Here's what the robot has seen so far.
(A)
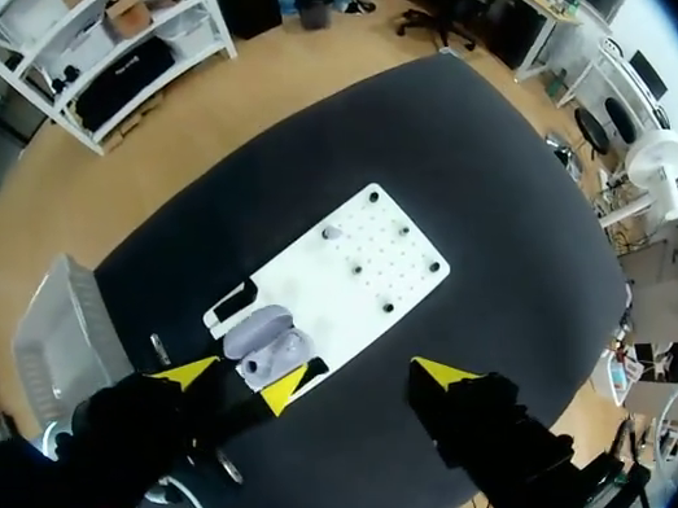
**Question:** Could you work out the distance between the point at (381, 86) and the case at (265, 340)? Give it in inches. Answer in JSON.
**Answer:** {"result_in": 17.9}

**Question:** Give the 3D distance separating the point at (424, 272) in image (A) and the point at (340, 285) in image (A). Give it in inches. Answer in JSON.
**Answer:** {"result_in": 4.3}

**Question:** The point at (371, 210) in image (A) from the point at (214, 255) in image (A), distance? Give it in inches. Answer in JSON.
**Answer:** {"result_in": 8.7}

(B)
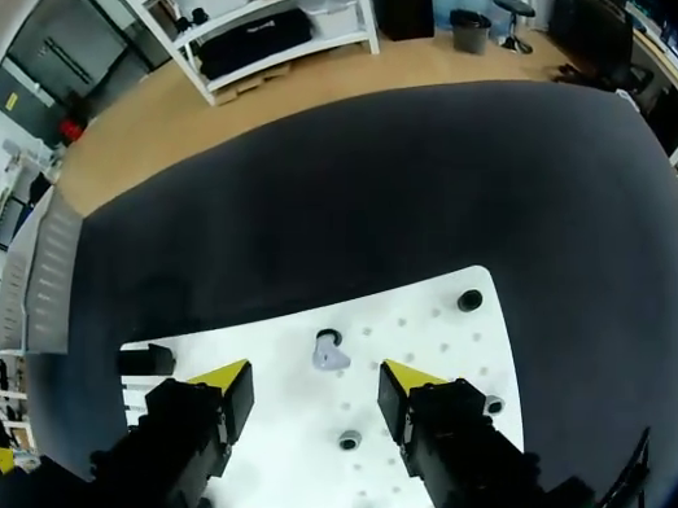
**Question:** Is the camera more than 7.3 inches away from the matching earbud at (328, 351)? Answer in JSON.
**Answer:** {"result": false}

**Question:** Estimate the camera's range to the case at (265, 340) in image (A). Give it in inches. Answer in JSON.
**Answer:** {"result_in": 6.3}

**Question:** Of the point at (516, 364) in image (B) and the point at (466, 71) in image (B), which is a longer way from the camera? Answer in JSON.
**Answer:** {"result": "point at (466, 71) in image (B)"}

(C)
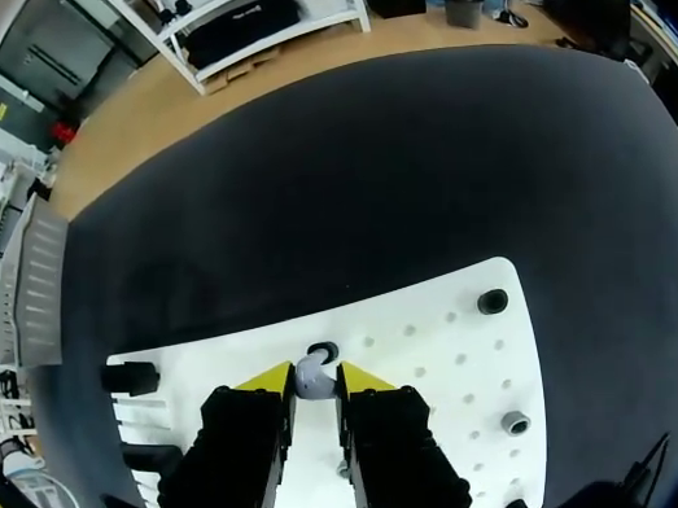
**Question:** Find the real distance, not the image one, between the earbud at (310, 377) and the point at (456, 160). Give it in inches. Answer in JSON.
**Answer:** {"result_in": 5.4}

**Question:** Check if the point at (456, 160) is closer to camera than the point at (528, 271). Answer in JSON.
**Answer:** {"result": false}

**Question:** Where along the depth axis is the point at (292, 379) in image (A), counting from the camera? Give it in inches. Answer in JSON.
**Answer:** {"result_in": 6.5}

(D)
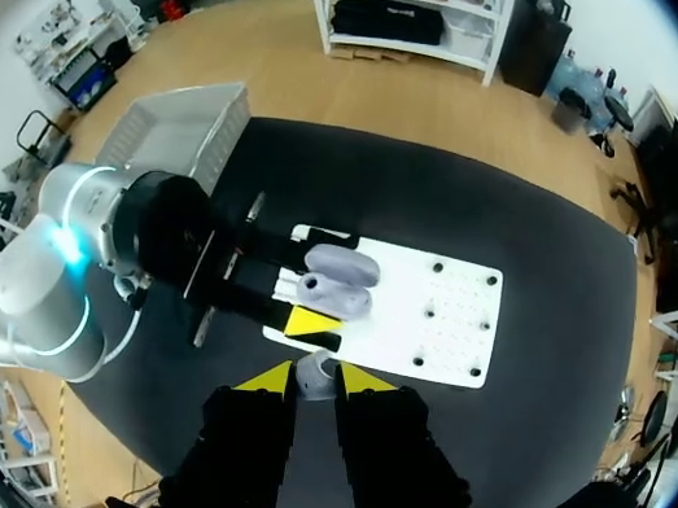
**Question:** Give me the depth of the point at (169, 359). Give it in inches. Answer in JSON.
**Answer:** {"result_in": 13.2}

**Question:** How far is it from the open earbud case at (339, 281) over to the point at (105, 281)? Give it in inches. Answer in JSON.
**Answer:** {"result_in": 19.3}

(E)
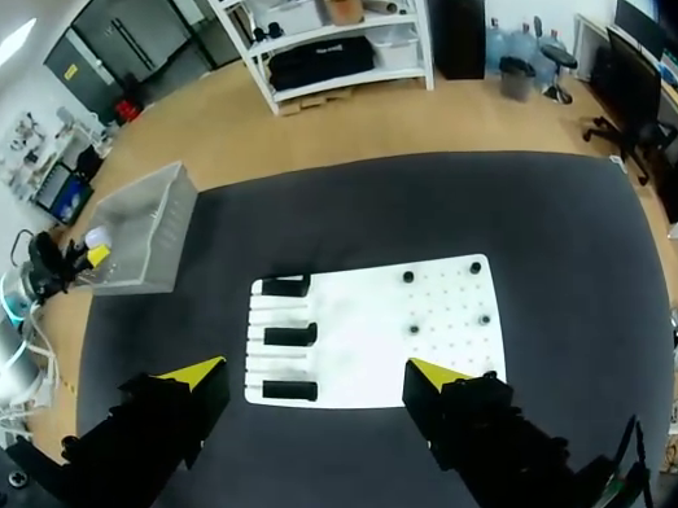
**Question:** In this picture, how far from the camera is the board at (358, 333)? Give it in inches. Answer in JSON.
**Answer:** {"result_in": 11.5}

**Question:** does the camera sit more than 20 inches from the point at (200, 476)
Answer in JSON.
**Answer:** {"result": false}

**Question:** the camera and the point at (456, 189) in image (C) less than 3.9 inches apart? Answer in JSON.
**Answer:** {"result": false}

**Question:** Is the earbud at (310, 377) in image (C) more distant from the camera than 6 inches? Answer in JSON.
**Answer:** {"result": false}

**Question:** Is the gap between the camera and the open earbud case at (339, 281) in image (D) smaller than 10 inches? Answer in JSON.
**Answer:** {"result": true}

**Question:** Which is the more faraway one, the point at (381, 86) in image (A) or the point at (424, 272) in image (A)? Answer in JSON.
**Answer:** {"result": "point at (381, 86) in image (A)"}

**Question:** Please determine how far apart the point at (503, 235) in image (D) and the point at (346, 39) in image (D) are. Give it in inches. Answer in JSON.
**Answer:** {"result_in": 72.9}

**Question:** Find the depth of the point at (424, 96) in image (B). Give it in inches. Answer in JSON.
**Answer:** {"result_in": 8.3}

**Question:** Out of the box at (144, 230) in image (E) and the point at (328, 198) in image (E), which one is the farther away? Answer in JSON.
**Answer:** {"result": "box at (144, 230) in image (E)"}

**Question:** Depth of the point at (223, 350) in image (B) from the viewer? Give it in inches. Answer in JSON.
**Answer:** {"result_in": 6.4}

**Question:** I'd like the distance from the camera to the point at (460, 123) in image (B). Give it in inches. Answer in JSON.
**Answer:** {"result_in": 7.6}

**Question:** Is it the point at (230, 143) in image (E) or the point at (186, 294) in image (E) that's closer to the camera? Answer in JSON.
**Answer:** {"result": "point at (186, 294) in image (E)"}

